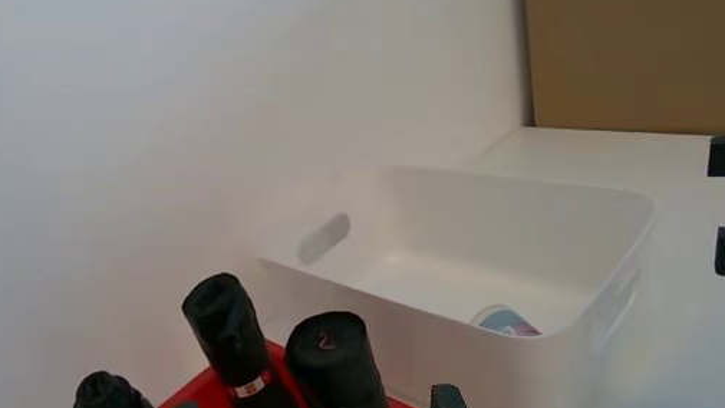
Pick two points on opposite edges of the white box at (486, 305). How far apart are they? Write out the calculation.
Real size ~ 27.2 cm
Endpoints: (274, 282), (619, 321)
Size in pixels = sqrt((619 - 274)**2 + (321 - 282)**2) = 347 px
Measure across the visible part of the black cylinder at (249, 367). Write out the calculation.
Real size ~ 3.6 cm
Endpoints: (223, 382), (268, 358)
Size in pixels = sqrt((268 - 223)**2 + (382 - 358)**2) = 51 px
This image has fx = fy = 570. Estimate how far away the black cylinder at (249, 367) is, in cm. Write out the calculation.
Distance = focal length * real size / size in pixels = 570 * 3.6 / 51 = 40.2 cm
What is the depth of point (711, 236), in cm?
54.1
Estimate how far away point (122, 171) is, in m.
0.483
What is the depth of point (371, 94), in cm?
66.9
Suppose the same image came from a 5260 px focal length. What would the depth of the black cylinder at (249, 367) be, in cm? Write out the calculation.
Distance = focal length * real size / size in pixels = 5260 * 3.6 / 51 = 371.3 cm
